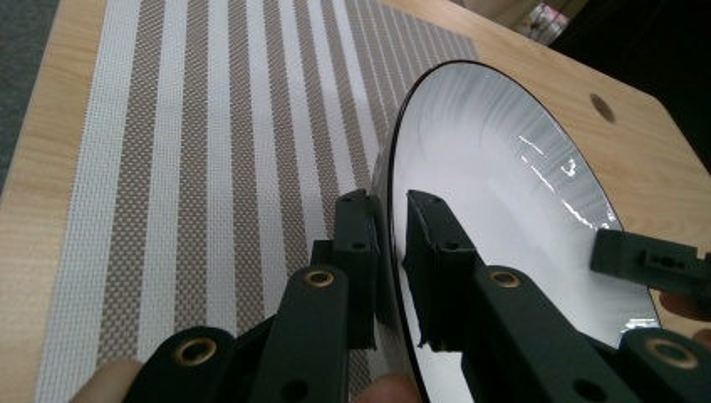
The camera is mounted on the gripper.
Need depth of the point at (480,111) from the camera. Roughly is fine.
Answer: The estimated depth of the point at (480,111) from the camera is 18 cm.
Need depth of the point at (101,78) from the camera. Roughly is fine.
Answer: The estimated depth of the point at (101,78) from the camera is 16 cm.
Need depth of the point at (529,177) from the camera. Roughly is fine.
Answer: The estimated depth of the point at (529,177) from the camera is 20 cm.
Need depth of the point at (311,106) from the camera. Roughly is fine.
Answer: The estimated depth of the point at (311,106) from the camera is 22 cm.
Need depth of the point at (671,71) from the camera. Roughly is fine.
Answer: The estimated depth of the point at (671,71) from the camera is 116 cm.
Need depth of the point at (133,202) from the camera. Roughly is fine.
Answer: The estimated depth of the point at (133,202) from the camera is 15 cm.
